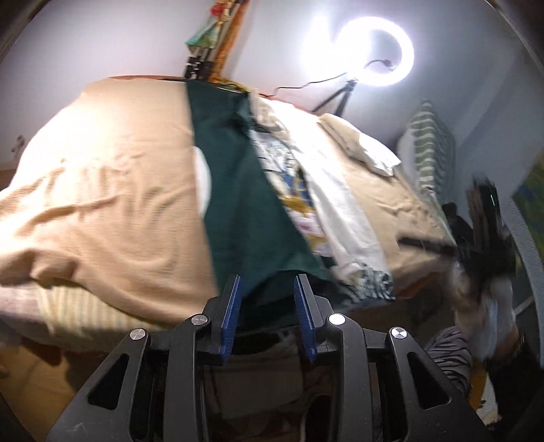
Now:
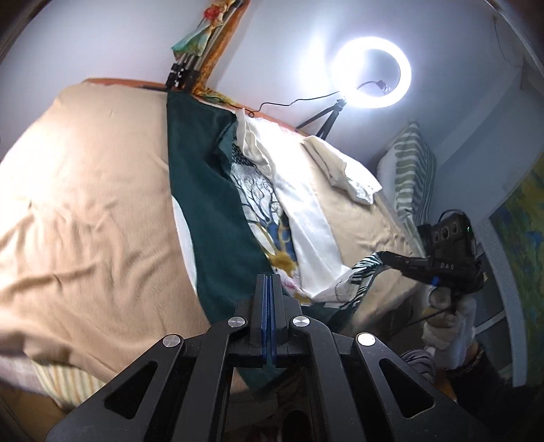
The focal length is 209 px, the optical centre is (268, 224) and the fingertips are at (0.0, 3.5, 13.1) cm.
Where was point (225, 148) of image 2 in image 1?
[241, 116]
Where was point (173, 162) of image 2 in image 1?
[195, 128]
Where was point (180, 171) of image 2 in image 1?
[202, 134]
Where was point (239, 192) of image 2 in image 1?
[256, 149]
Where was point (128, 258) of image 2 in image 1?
[149, 192]
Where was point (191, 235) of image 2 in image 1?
[210, 176]
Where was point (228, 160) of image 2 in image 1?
[245, 126]
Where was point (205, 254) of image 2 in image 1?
[222, 191]
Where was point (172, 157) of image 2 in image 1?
[194, 125]
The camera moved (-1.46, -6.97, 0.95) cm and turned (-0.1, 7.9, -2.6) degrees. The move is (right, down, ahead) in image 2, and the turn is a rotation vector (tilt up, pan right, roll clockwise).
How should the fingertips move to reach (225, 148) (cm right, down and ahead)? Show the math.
Match in image 1: (241, 116)
Lens distortion: too large to triangulate
Depth ≈ 32.6 cm
Right of the camera ≈ -7.2 cm
Down from the camera ≈ -12.8 cm
Offset = (right, down, depth) - fingertips = (-7.2, -12.8, 32.6) - (0.0, 3.5, 13.1) = (-7.2, -16.3, 19.5) cm
Would the fingertips close on that exact spot? no
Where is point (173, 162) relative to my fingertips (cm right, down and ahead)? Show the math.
Match in image 1: (195, 128)
Lens distortion: too large to triangulate
Depth ≈ 24.9 cm
Right of the camera ≈ -12.7 cm
Down from the camera ≈ -8.4 cm
Offset = (right, down, depth) - fingertips = (-12.7, -8.4, 24.9) - (0.0, 3.5, 13.1) = (-12.7, -11.9, 11.8) cm
Would the fingertips close on that exact spot? no
